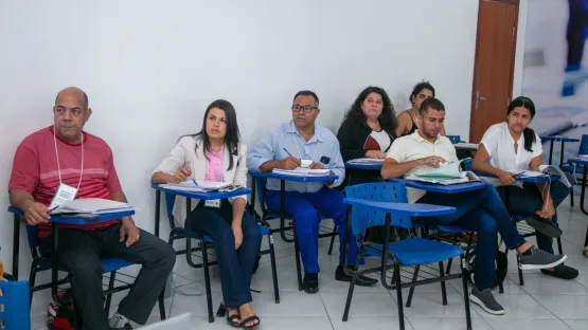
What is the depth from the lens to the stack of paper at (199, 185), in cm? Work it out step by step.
Edge pixels: (160, 184), (233, 189)
Real size across the line of sight ≈ 37.0 cm
Size in pixels = √((233 − 160)² + (189 − 184)²) = 73 px
Focal length ≈ 550 px
Distance = focal length × real size ÷ size in pixels = 550 × 37.0 ÷ 73 = 278.8 cm
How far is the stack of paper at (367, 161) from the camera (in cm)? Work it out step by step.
Edge pixels: (347, 161), (383, 161)
Real size across the line of sight ≈ 25.8 cm
Size in pixels = 383 − 347 = 36 px
Distance = focal length × real size ÷ size in pixels = 550 × 25.8 ÷ 36 = 394.2 cm
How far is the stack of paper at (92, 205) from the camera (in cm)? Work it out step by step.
Edge pixels: (52, 209), (134, 208)
Real size across the line of sight ≈ 33.2 cm
Size in pixels = √((134 − 52)² + (209 − 208)²) = 82 px
Distance = focal length × real size ÷ size in pixels = 550 × 33.2 ÷ 82 = 222.7 cm
